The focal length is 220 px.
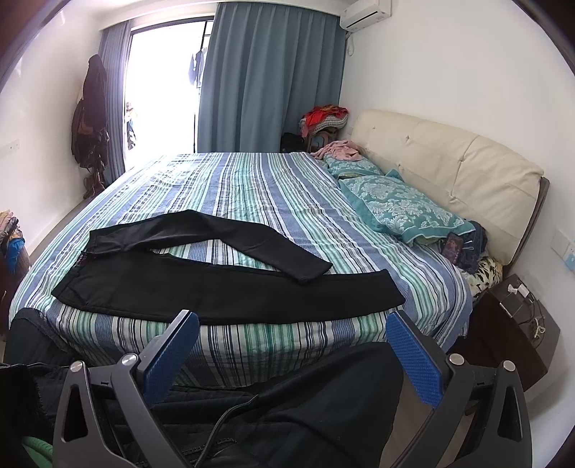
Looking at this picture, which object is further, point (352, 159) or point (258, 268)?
point (352, 159)

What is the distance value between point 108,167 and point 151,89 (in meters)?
1.411

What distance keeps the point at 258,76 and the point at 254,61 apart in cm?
22.7

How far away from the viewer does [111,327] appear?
33.2 cm

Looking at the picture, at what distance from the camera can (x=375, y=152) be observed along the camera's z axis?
144.8cm

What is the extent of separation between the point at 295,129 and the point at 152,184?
206.8 cm

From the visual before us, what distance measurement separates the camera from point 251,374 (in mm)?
436

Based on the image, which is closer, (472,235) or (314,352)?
(314,352)

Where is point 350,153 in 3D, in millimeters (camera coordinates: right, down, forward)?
(443, -705, 1508)

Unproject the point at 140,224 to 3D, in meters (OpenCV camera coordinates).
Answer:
(-0.549, -0.089, 0.672)

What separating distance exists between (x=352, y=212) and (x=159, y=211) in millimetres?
848

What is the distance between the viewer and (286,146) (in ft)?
8.186

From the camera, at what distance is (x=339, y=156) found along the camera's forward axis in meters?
1.567

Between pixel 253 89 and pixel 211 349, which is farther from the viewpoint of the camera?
pixel 253 89

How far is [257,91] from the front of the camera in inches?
81.89

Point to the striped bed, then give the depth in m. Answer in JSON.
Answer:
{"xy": [252, 187], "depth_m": 1.131}

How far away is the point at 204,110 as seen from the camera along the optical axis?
2123mm

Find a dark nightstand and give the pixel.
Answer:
(510, 324)

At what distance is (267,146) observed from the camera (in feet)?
8.032

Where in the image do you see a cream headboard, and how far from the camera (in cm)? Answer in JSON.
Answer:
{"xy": [453, 158], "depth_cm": 82.3}
